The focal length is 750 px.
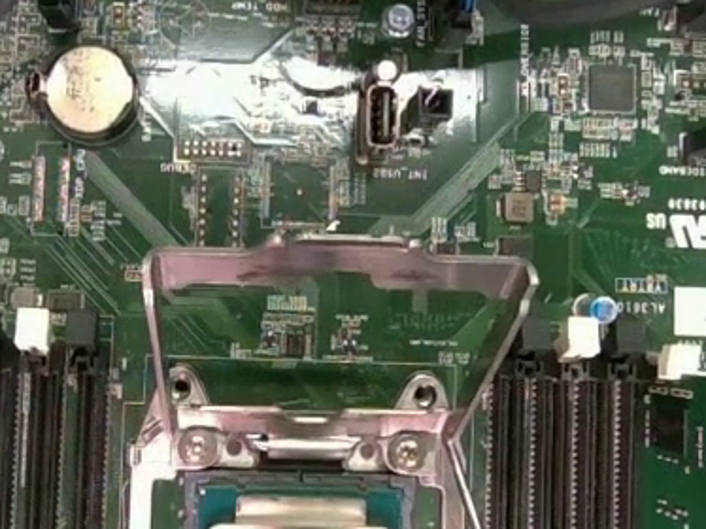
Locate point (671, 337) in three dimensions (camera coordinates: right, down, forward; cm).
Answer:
(7.5, 1.8, 18.8)

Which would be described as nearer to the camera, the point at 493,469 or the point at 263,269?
the point at 263,269

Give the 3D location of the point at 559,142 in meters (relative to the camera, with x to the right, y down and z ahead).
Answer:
(0.049, -0.029, 0.188)

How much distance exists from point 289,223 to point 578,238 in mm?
69

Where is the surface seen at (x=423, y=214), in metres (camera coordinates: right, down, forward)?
(0.016, -0.012, 0.181)

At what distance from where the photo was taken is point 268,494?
0.535 feet

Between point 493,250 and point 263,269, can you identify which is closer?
point 263,269

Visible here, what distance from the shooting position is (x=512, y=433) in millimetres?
177

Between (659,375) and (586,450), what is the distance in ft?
0.079

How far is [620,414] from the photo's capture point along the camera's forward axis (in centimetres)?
17.8

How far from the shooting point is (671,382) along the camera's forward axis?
6.64 inches

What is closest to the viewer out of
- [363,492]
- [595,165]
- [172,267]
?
[172,267]

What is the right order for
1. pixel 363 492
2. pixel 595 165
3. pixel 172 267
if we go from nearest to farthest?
1. pixel 172 267
2. pixel 363 492
3. pixel 595 165

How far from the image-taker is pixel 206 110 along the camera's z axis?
17.5 cm

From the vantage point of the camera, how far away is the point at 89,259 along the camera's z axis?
167mm

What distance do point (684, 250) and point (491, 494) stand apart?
7.5cm

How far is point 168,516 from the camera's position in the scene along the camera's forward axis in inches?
6.41

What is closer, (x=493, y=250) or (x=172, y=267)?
(x=172, y=267)

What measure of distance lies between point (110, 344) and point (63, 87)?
0.059m

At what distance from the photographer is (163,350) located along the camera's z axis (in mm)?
153

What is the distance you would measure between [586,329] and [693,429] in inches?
1.14

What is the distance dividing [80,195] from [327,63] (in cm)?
6.6

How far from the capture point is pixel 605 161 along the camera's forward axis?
0.620 ft
